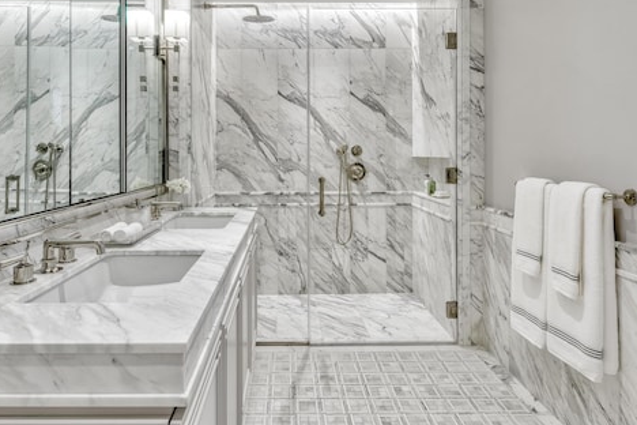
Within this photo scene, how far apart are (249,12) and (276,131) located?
2.97ft

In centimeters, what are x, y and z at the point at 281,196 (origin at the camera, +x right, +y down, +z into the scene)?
(-30, -13, 432)

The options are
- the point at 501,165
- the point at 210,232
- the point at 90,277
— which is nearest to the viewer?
the point at 90,277

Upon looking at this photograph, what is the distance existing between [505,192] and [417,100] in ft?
4.00

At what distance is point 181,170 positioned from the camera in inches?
136

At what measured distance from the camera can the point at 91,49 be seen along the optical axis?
6.60ft

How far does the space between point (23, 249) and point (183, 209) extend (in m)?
1.95

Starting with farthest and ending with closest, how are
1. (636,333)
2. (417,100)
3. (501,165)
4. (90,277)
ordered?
(417,100) → (501,165) → (636,333) → (90,277)

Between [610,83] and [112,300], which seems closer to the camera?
[112,300]

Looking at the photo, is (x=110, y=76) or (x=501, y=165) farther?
(x=501, y=165)

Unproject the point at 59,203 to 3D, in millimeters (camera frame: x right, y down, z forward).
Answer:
(-866, -29, 1762)

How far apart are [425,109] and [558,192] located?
182cm

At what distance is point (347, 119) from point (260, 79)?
76 centimetres

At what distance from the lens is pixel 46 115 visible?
65.4 inches

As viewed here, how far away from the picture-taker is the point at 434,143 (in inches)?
149

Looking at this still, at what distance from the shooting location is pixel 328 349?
139 inches

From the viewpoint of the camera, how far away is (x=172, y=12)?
309cm

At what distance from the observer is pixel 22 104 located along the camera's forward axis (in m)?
1.49

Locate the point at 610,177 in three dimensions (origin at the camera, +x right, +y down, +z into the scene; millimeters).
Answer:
(1103, -132, 2114)

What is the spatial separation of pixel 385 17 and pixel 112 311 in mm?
3742

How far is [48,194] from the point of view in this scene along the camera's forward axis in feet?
5.50

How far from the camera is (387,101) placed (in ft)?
13.9

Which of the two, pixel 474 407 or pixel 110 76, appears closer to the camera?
pixel 110 76
